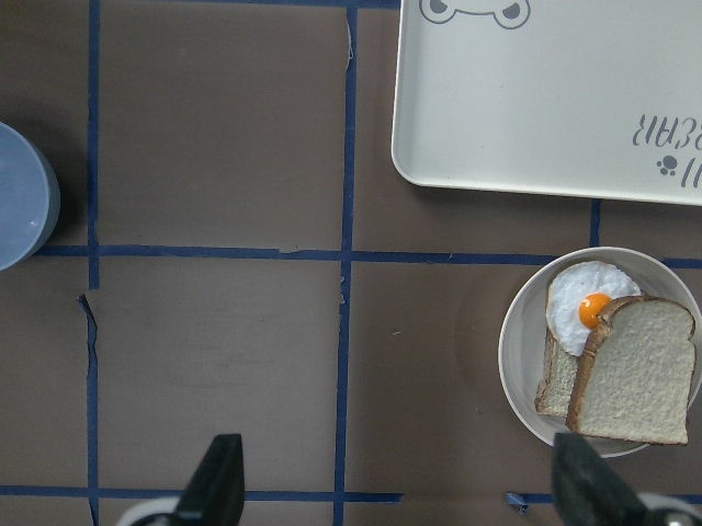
> Give me the range from the camera to pixel (511, 112). Tell me briefly.
482 mm from the camera.
> What's the camera's distance to pixel (607, 146)? Tell me briefly.
Roughly 485 mm from the viewpoint.
> depth from camera for pixel (283, 42)
Answer in a sentence.
Pixel (283, 42) sits about 475 mm away.
> please estimate depth for pixel (487, 435)
Tell me briefly.
About 497 mm from the camera.
> Let me know the depth of pixel (207, 372). Answer in a sentence.
Its depth is about 489 mm.
